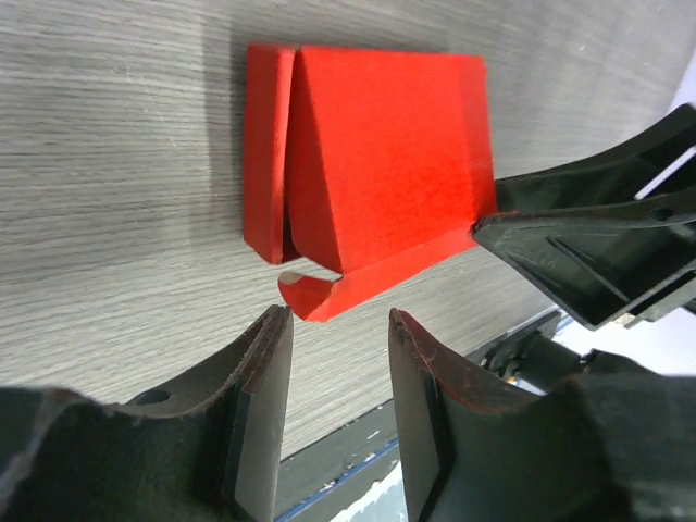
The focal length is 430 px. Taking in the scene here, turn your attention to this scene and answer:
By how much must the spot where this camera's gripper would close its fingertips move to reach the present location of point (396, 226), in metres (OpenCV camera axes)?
(0.023, -0.033, 0.026)

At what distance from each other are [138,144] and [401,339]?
0.109m

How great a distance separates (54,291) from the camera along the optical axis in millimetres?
144

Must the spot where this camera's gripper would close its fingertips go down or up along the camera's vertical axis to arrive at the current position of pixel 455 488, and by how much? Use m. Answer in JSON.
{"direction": "down", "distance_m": 0.017}

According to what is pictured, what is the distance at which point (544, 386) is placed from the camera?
50.6 cm

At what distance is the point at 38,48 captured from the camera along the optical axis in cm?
11.7

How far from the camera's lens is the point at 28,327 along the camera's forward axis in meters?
0.143

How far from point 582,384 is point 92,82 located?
5.88 inches

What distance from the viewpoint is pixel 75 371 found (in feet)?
0.526

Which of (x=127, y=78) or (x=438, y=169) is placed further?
(x=438, y=169)

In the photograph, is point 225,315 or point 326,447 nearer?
point 225,315

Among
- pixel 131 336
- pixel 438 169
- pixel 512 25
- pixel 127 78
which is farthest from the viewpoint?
pixel 512 25

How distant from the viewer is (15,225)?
0.424ft

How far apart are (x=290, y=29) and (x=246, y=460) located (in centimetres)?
15.4

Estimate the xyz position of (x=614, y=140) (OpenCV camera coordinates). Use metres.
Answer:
(0.307, -0.141, 0.487)

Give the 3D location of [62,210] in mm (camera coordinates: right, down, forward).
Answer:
(-92, -17, 136)

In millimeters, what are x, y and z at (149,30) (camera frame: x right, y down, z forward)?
(-63, -73, 133)

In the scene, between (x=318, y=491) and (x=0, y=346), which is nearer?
(x=0, y=346)

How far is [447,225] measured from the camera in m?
0.200

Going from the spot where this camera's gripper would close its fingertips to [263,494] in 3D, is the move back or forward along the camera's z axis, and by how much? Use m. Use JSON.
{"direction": "back", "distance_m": 0.055}

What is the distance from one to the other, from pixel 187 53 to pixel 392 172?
0.084m

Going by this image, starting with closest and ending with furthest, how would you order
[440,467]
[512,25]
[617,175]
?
[440,467], [617,175], [512,25]

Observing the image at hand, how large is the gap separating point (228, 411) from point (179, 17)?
13.0 cm

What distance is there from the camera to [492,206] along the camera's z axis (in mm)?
227

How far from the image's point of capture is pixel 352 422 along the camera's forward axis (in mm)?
326

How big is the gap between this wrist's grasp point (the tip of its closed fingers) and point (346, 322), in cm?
12.0

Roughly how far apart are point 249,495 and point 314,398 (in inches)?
7.93
